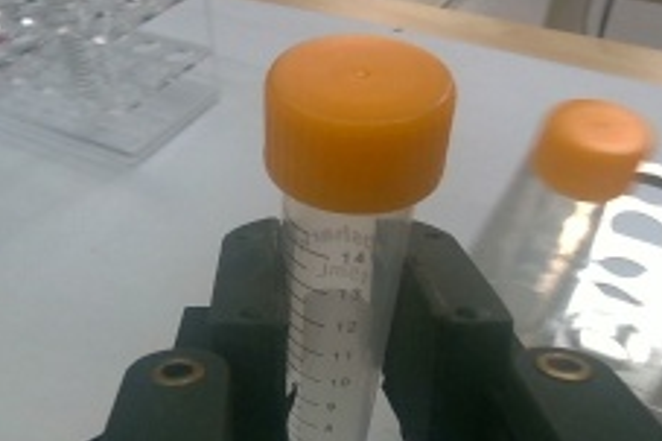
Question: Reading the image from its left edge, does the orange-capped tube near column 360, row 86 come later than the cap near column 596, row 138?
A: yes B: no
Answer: B

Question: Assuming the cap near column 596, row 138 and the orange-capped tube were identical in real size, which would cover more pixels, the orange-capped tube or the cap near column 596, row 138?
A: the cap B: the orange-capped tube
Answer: B

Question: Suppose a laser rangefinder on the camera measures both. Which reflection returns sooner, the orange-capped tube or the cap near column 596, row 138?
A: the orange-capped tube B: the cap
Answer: A

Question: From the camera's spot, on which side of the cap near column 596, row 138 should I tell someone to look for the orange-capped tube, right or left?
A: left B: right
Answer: A

